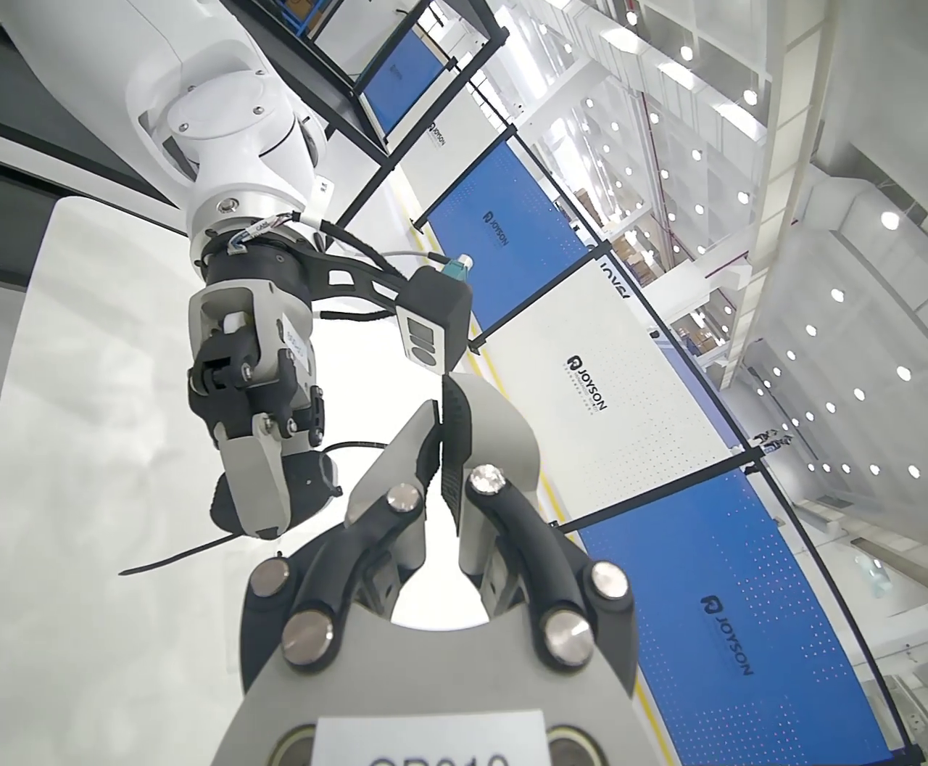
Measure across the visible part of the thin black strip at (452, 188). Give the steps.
True span ≈ 66.8 cm
Endpoints: (415, 228), (514, 125)
Apparent span = √((514 - 415)² + (228 - 125)²) = 143 px
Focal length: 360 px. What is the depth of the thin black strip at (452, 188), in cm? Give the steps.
Depth = focal length · true span / apparent span = 360 · 66.8 / 143 = 168.2 cm
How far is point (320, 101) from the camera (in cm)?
58.7
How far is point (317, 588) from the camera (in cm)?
6.4
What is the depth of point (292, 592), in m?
0.066
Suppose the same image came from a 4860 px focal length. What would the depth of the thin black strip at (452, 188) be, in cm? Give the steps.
Depth = focal length · true span / apparent span = 4860 · 66.8 / 143 = 2270.3 cm
